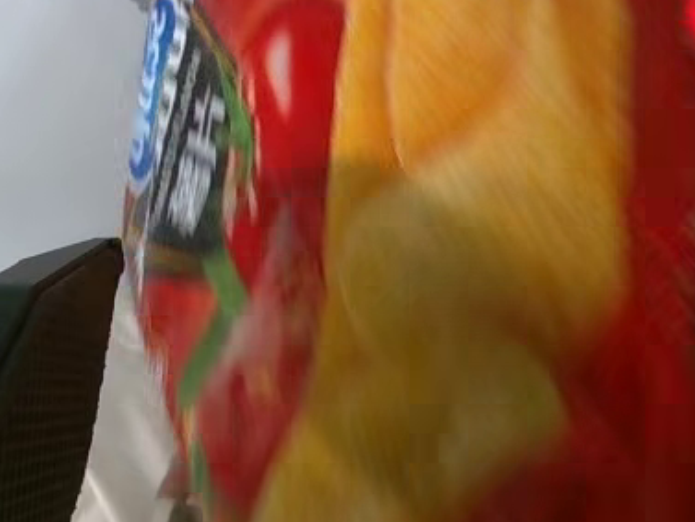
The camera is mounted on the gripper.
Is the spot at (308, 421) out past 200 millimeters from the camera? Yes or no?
no
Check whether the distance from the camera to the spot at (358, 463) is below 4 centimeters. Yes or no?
no
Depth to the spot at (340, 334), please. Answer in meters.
0.080 meters
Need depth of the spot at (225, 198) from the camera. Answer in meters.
0.114 meters
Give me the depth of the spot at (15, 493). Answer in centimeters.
6.7 centimeters
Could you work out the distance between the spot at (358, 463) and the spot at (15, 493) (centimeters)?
3.3 centimeters
